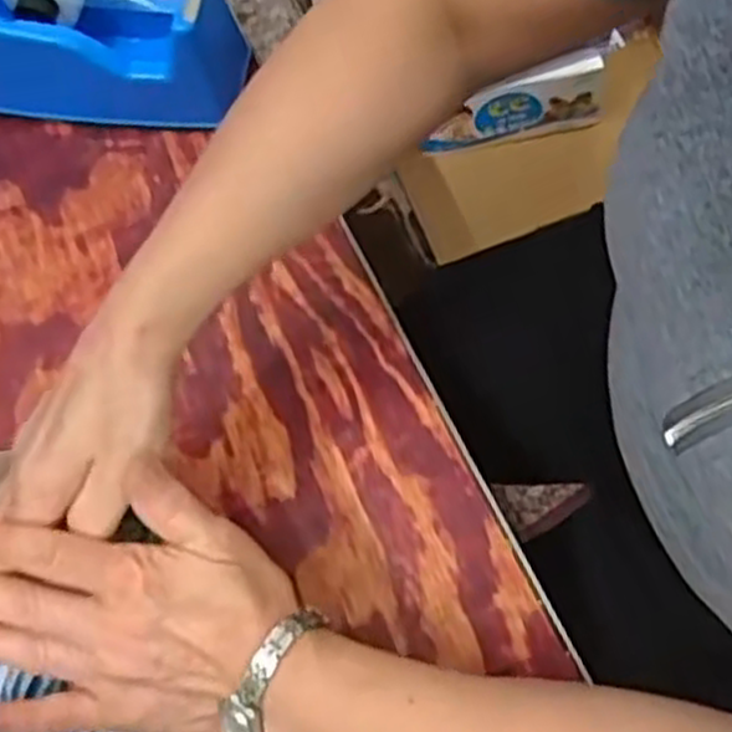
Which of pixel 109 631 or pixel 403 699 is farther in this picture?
pixel 109 631

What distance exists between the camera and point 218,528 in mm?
411

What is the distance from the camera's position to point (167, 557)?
0.41 meters

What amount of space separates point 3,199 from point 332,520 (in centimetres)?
31.4

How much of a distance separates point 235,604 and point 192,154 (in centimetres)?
33.0

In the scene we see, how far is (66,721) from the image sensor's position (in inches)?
16.68

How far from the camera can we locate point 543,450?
610 millimetres

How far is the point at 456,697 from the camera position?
0.37 meters

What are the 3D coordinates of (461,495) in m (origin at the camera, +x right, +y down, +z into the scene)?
(0.055, 0.071, 0.527)

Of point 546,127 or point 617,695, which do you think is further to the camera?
point 546,127

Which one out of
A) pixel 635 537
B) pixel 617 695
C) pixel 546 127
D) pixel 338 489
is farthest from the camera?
pixel 546 127

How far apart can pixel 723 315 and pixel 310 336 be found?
1.082 feet

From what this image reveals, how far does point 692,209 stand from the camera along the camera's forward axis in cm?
27.2

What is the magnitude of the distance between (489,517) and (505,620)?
0.05 metres

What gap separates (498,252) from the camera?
26.07 inches

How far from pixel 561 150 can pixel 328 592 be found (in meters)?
0.45

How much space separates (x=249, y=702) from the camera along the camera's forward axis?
39.9cm

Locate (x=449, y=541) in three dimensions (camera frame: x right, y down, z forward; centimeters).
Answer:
(4.7, 9.5, 51.9)

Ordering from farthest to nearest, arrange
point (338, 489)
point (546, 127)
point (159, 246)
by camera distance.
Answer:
point (546, 127), point (338, 489), point (159, 246)

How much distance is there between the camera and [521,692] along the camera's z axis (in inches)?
14.51

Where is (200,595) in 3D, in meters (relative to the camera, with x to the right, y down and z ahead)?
(-0.069, 0.095, 0.404)

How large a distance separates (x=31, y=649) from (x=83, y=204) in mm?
299

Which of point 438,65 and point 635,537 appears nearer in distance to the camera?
point 438,65
